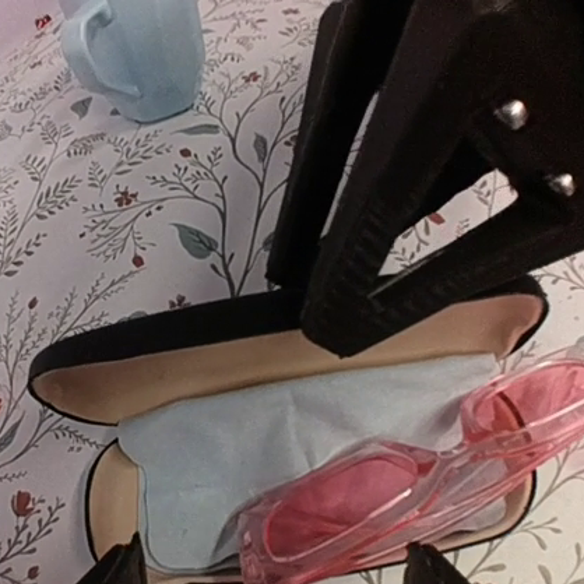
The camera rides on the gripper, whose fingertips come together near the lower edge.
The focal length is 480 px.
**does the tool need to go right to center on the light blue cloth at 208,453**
No.

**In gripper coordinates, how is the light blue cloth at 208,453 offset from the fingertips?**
Left by 0.9 inches, down by 0.9 inches and forward by 2.7 inches.

